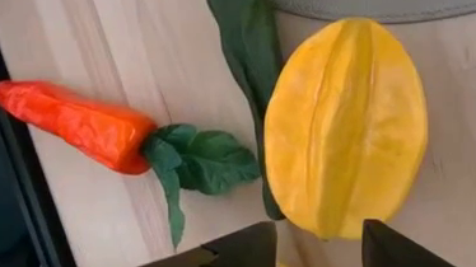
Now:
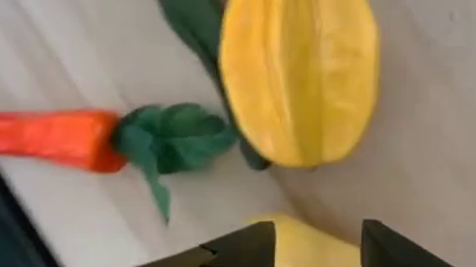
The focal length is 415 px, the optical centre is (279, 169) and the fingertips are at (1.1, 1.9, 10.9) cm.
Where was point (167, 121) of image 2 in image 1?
[199, 142]
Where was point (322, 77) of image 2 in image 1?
[361, 160]
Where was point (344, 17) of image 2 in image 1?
[397, 109]
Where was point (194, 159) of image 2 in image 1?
[215, 184]
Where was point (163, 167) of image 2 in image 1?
[184, 182]
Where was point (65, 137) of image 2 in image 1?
[99, 133]
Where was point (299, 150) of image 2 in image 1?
[319, 219]
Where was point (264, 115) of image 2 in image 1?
[294, 176]
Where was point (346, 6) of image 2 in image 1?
[403, 99]
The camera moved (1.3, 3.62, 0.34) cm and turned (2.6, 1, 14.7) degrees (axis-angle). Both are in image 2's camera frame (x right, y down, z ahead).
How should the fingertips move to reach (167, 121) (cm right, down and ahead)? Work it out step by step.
Match in image 1: (199, 142)
Lens distortion: small
Corrected for the turn = (199, 142) rotated by (-2.6, -1, -14.7) degrees = (190, 183)
Disparity in y = 183 − 121 = 62 px
Pixels from centre = 183 − 169 = 14 px
Depth = (focal length × move down − pixels from centre × move ahead) ÷ disparity = (415 × 3.62 − 14 × 0.34) ÷ 62 = (1502.3 − 4.76) ÷ 62 = 1497.54 ÷ 62 = 24.2 cm
Right of the camera = (x − centre x) × depth ÷ focal length = (167 − 279) × 24.2 ÷ 415 = -6.5 cm
Down from the camera = (y − centre y) × depth ÷ focal length = (121 − 169) × 24.2 ÷ 415 = -2.8 cm
Offset = (right, down, depth) − fingertips = (-6.5, -2.8, 24.2) − (1.1, 1.9, 10.9) = (-7.6, -4.7, 13.3) cm
Between the fingers? no
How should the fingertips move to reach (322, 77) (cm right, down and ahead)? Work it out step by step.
Match in image 1: (361, 160)
Lens distortion: small
Corrected for the turn = (361, 160) rotated by (-2.6, -1, -14.7) degrees = (351, 159)
Disparity in y = 159 − 77 = 82 px
Pixels from centre = 159 − 169 = -10 px
Depth = (focal length × move down − pixels from centre × move ahead) ÷ disparity = (415 × 3.62 − (-10) × 0.34) ÷ 82 = (1502.3 − (-3.4)) ÷ 82 = 1505.7 ÷ 82 = 18.4 cm
Right of the camera = (x − centre x) × depth ÷ focal length = (322 − 279) × 18.4 ÷ 415 = 1.9 cm
Down from the camera = (y − centre y) × depth ÷ focal length = (77 − 169) × 18.4 ÷ 415 = -4.1 cm
Offset = (right, down, depth) − fingertips = (1.9, -4.1, 18.4) − (1.1, 1.9, 10.9) = (0.8, -6.0, 7.5) cm
Between the fingers? no
